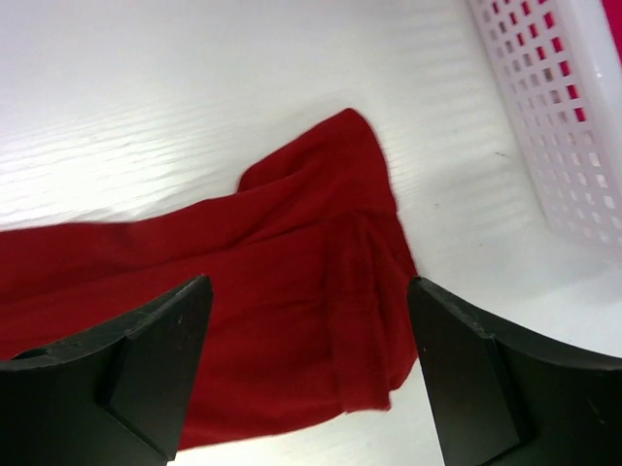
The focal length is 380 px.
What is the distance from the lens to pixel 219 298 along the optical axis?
0.222 metres

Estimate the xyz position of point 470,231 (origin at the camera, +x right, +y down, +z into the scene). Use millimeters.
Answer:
(103, 0, 242)

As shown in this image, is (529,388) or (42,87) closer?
(529,388)

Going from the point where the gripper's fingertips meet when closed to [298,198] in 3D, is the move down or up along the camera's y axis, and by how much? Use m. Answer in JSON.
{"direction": "up", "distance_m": 0.040}

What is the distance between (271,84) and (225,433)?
0.678 feet

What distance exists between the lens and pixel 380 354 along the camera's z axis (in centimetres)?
23.1

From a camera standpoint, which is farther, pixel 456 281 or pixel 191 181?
pixel 456 281

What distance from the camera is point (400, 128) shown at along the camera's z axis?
0.229 meters

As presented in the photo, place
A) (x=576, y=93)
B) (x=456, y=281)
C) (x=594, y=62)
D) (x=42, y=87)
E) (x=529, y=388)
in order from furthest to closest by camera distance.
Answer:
(x=456, y=281)
(x=42, y=87)
(x=576, y=93)
(x=594, y=62)
(x=529, y=388)

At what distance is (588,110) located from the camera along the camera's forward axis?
0.510ft

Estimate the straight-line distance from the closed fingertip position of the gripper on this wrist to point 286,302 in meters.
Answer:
0.083

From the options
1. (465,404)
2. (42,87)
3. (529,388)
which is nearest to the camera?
(529,388)

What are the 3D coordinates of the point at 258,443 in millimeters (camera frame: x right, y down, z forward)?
(-31, 132, 237)

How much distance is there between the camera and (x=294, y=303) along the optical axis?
0.752 feet

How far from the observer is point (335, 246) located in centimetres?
22.7

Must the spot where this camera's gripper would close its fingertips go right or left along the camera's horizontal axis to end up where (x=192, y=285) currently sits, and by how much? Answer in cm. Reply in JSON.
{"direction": "left", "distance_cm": 3.9}

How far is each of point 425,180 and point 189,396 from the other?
179 millimetres

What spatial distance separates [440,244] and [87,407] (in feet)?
0.696

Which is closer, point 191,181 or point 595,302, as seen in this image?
point 191,181

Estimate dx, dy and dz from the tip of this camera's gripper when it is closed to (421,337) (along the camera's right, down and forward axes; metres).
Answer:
(0.039, 0.015, -0.019)

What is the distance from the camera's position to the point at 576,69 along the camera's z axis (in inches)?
5.97

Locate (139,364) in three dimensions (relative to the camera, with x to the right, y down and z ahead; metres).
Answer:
(-0.039, 0.031, 0.089)

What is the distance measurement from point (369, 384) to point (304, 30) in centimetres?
21.3

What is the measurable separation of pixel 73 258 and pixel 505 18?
0.866 feet

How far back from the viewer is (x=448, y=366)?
10.4cm

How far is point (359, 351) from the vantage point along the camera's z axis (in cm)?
23.2

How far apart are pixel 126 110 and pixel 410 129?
0.163 meters
